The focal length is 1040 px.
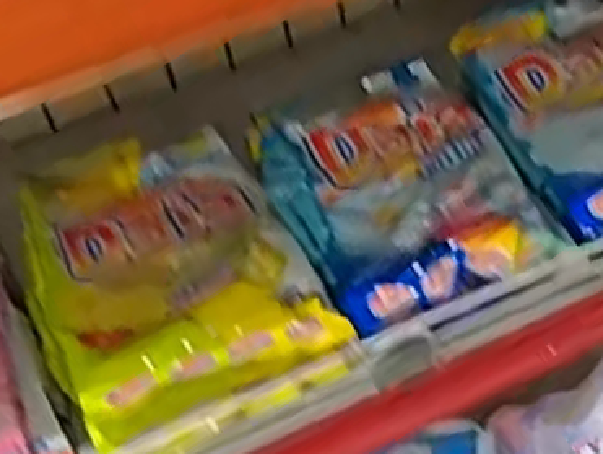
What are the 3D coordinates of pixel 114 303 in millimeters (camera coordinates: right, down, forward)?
(-104, 44, 599)

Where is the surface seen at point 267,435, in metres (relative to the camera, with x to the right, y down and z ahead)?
(-0.019, 0.117, 0.581)

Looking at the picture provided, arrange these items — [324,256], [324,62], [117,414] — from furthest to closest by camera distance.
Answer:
[324,62] → [324,256] → [117,414]

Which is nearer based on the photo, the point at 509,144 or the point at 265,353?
the point at 265,353

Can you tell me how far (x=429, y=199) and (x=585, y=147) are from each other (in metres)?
0.104

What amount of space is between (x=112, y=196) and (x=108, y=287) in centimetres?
9.4

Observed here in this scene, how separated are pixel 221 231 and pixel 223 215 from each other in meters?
0.020

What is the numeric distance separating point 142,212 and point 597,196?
0.281 metres

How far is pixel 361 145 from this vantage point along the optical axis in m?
0.662

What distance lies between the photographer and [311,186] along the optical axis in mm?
640

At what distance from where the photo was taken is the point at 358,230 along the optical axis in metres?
0.612

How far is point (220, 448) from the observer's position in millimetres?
576

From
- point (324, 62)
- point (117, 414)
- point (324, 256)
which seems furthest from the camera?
point (324, 62)

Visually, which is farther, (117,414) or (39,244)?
(39,244)

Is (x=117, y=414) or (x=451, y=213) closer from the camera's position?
(x=117, y=414)

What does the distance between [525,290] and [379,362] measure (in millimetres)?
95

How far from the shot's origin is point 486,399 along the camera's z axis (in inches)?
23.97

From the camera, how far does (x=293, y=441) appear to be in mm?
590

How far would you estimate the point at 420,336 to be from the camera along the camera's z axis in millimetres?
565

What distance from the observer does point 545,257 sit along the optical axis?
59.2 centimetres

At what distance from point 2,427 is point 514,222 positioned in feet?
0.985

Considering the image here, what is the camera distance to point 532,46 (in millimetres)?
698

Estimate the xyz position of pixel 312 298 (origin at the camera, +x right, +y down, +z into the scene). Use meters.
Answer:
(0.006, 0.039, 0.570)
